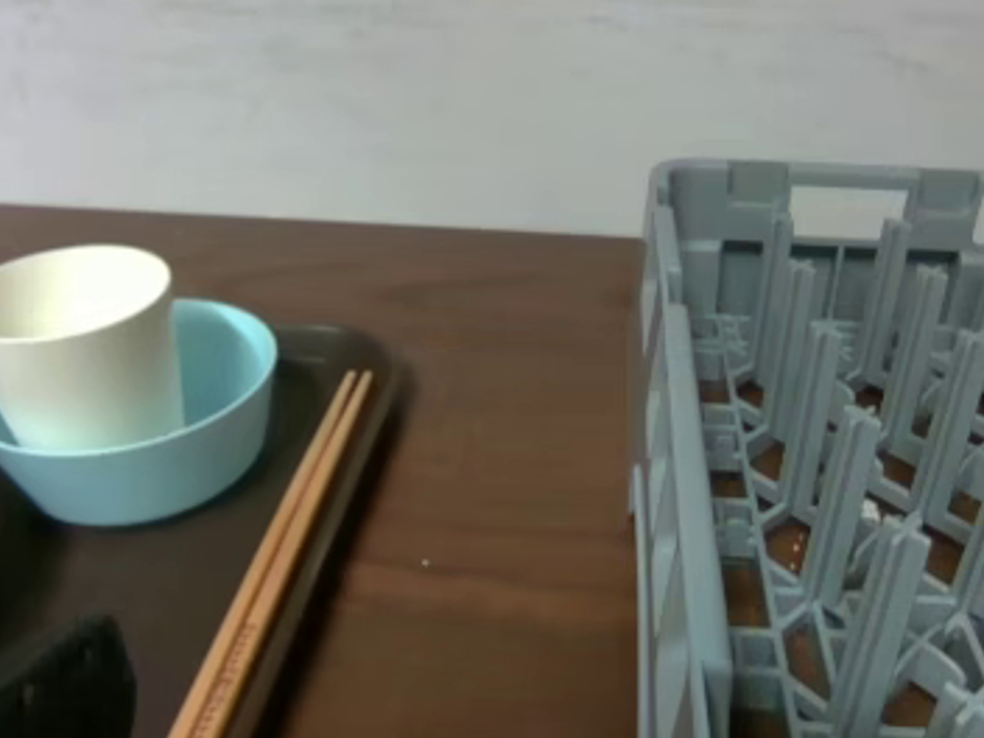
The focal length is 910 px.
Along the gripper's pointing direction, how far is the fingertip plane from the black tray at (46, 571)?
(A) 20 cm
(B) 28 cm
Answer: (A) 20 cm
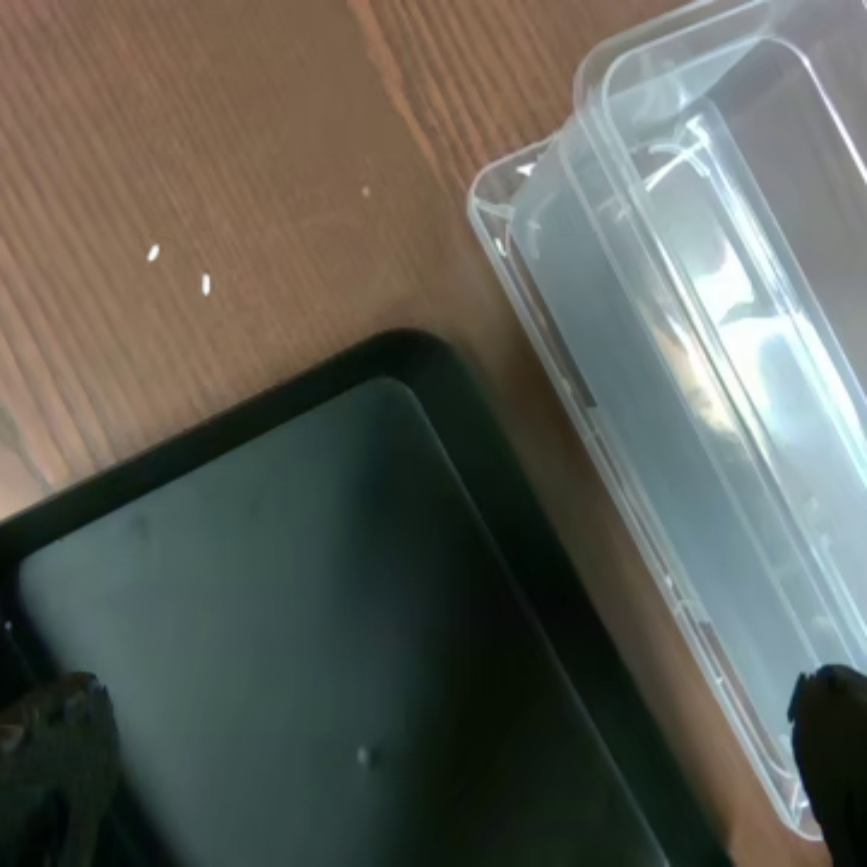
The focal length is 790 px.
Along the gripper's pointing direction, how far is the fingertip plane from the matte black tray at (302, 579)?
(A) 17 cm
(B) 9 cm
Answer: (A) 17 cm
